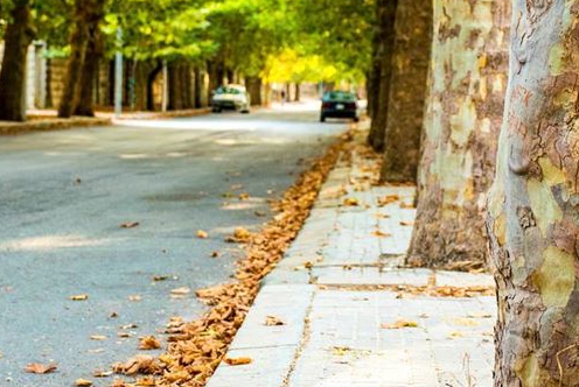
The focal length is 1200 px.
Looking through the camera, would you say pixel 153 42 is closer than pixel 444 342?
No

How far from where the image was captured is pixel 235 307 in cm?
701

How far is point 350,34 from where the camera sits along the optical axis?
43112mm

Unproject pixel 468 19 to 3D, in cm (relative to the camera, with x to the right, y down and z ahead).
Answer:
(123, -120, 827)

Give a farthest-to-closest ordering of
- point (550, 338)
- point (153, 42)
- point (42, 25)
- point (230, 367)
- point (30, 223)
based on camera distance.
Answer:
point (153, 42) → point (42, 25) → point (30, 223) → point (230, 367) → point (550, 338)

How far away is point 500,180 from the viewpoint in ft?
12.6

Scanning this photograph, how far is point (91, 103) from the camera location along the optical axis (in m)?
43.1

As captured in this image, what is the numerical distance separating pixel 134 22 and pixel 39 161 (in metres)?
28.0

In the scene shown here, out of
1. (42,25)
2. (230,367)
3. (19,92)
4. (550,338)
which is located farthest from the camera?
(42,25)

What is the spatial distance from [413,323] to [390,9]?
15545 mm

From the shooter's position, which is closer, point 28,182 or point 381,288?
point 381,288

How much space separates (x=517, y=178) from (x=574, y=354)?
548 mm

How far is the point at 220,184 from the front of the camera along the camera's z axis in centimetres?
1629

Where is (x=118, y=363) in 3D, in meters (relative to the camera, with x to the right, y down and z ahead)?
(-0.81, 0.81, 5.71)

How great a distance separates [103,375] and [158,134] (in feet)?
88.2

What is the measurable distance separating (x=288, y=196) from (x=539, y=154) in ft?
37.8

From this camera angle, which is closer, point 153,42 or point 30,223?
point 30,223

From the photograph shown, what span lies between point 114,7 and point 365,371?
41091mm

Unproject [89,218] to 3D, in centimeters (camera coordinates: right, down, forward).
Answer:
(-194, 24, 1157)

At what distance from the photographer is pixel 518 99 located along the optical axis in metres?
3.66

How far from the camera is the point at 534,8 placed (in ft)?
11.9

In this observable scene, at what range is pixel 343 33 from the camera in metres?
43.0

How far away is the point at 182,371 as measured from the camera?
5466mm
